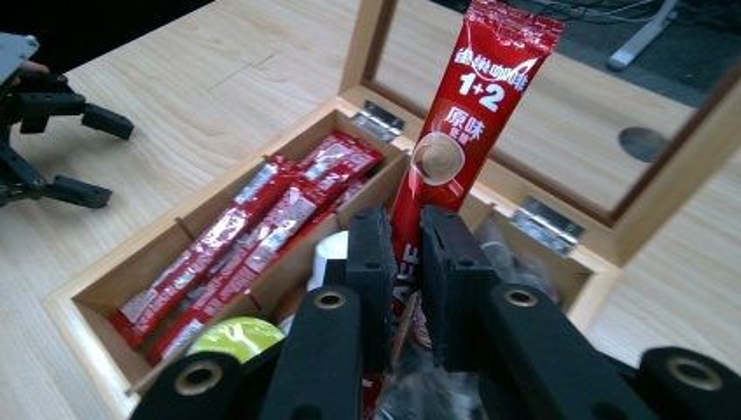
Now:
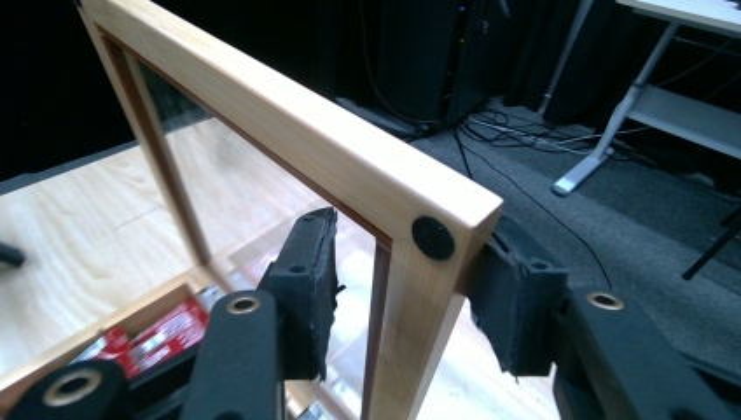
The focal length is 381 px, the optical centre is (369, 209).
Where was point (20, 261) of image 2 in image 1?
[130, 128]
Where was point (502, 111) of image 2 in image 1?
out of view
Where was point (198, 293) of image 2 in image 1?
[351, 118]
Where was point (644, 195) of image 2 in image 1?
[711, 62]
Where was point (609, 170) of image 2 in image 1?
[671, 38]
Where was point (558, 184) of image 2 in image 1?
[614, 58]
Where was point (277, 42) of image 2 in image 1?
out of view
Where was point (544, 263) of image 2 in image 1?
on the gripper
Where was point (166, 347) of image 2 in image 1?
[334, 172]
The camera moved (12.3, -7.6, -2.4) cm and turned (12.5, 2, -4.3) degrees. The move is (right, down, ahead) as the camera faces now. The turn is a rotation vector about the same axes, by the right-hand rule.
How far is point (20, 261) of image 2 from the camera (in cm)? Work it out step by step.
Same point in image 1: (130, 128)
Lens distortion: small
With the camera's turn undone = (130, 128) rotated by (-12.5, -2, 4.3) degrees = (122, 193)
Disparity in x = 122 - 20 = 102 px
Pixels from centre = 122 - 369 = -247 px
Depth = (focal length * move right - pixels from centre * move ahead) / disparity = (381 * 12.3 - (-247) * (-2.4)) / 102 = (4686.3 - 592.8) / 102 = 4093.5 / 102 = 40.1 cm
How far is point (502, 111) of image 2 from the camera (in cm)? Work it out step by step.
Same point in image 1: out of view, so can't triangulate
Depth: about 205.4 cm
